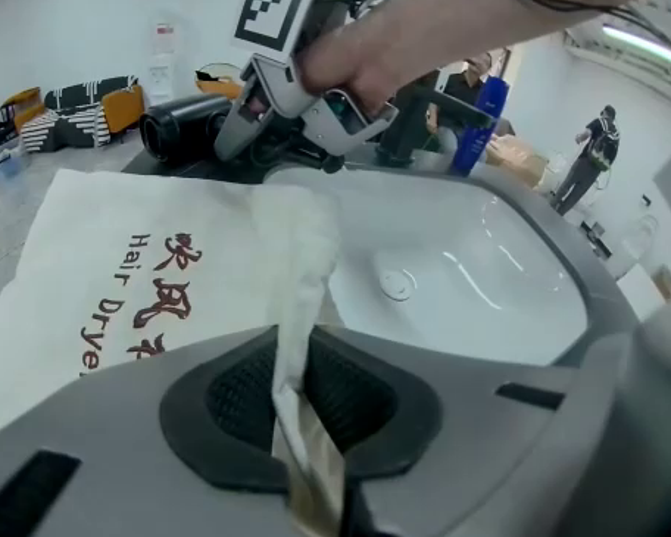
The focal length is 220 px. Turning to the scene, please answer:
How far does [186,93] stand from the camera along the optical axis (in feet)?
5.341

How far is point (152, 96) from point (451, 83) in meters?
3.033

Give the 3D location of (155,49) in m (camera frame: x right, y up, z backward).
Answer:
(-1.721, 2.104, -1.023)

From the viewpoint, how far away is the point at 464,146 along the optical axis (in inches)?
15.10

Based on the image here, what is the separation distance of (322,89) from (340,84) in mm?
15

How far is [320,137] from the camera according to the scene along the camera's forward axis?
6.65 inches

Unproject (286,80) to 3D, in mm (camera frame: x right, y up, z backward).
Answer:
(-31, 135, -121)

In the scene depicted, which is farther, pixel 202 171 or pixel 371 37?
pixel 202 171

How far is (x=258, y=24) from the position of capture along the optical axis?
9.1cm

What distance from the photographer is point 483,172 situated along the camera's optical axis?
1.450 ft

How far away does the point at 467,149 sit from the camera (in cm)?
38.1

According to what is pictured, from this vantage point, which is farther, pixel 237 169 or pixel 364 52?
pixel 237 169

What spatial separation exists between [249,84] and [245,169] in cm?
10.8

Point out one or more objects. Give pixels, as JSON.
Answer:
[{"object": "bag", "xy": [106, 280]}]

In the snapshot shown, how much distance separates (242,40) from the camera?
0.101 metres

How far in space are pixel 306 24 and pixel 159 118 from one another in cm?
19.4

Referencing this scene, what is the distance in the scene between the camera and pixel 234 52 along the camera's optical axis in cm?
146.3

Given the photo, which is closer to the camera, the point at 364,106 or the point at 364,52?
the point at 364,52
